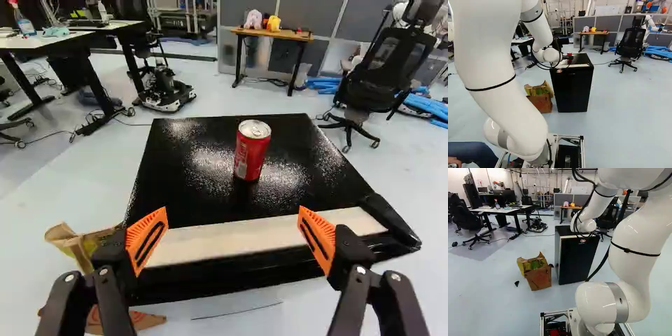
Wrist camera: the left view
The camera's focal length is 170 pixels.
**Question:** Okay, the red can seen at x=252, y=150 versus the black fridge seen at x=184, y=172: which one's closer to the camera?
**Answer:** The red can is closest.

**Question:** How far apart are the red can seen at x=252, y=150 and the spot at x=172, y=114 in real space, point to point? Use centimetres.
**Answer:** They're about 201.8 cm apart.

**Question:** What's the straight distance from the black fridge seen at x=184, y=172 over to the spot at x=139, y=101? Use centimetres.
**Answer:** Estimated: 229.1 cm.

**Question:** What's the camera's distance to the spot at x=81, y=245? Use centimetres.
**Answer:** The camera is 75.1 cm from the spot at x=81, y=245.

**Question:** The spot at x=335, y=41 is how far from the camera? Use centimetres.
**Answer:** Around 237.9 cm.

